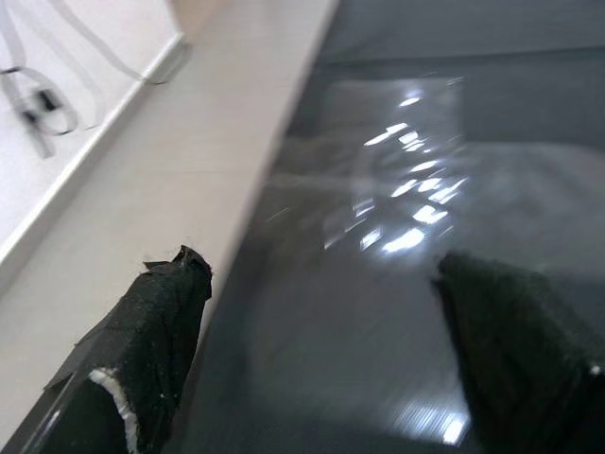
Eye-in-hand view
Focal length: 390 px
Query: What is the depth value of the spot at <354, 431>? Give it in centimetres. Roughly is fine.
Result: Estimated at 10 centimetres.
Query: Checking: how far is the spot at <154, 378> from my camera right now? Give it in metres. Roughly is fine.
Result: Around 0.07 metres.
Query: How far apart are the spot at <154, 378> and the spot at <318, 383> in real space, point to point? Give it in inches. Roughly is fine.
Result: Around 2 inches.
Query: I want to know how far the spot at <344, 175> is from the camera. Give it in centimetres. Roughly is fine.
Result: Looks like 18 centimetres.
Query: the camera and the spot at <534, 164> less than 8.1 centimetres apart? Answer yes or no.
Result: No.
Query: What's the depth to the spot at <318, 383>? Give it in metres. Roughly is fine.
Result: 0.11 metres, roughly.
